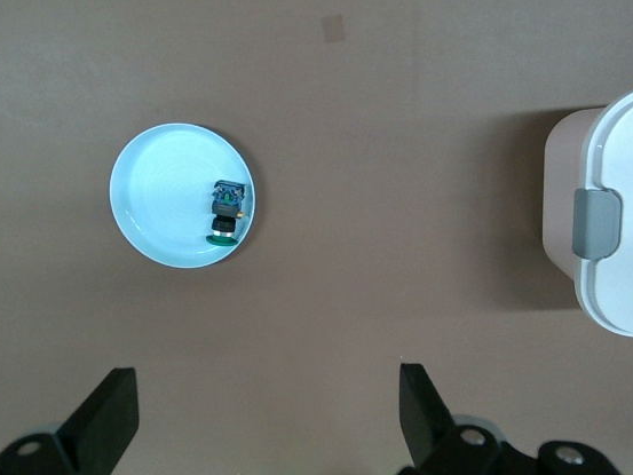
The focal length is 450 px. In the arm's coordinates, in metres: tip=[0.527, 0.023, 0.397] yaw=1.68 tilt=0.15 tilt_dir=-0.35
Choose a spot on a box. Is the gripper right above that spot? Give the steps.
Box: pixel (626, 229)
Spot straight below the gripper: (311, 184)
Offset right in the image ≈ 0.288 m
Offset up in the image ≈ -0.017 m
Image right, in the arm's axes = (cos(yaw), sin(yaw)) = (cos(1.68), sin(1.68)) = (-0.109, 0.994)
Image up, in the arm's axes = (-sin(yaw), cos(yaw)) = (-0.994, -0.109)
Move = offset right × image right + offset up × image up = 0.288 × (-0.109, 0.994) + (-0.017) × (-0.994, -0.109) = (-0.014, 0.288) m
Goal = tip + move = (0.527, 0.023) + (-0.014, 0.288) = (0.513, 0.311) m
Length of the move = √((-0.014)² + 0.288²) = 0.288 m
Lined up (within 0.02 m)? 0.288 ≥ 0.02, so no
